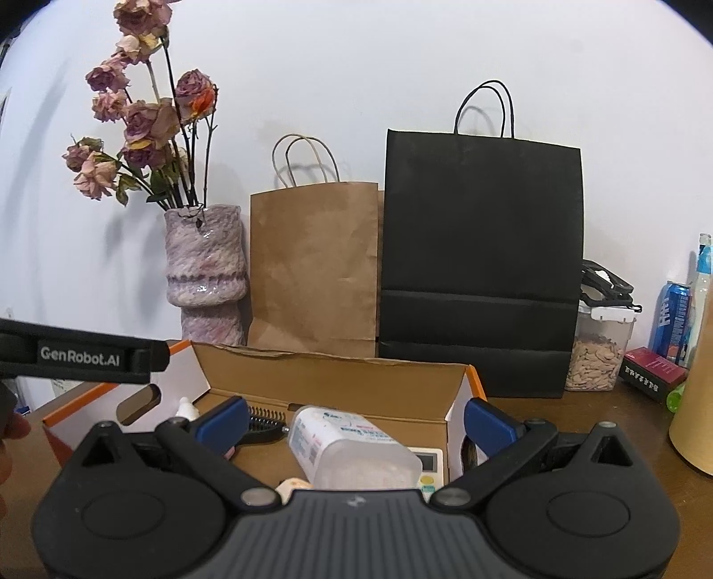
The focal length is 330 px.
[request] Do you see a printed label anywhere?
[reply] yes
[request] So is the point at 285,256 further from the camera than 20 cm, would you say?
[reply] yes
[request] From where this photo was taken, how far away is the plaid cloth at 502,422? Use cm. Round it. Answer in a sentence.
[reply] I can't answer that: there isn't a plaid cloth in the photo.
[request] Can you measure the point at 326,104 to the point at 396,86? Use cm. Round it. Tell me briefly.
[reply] Approximately 12 cm.
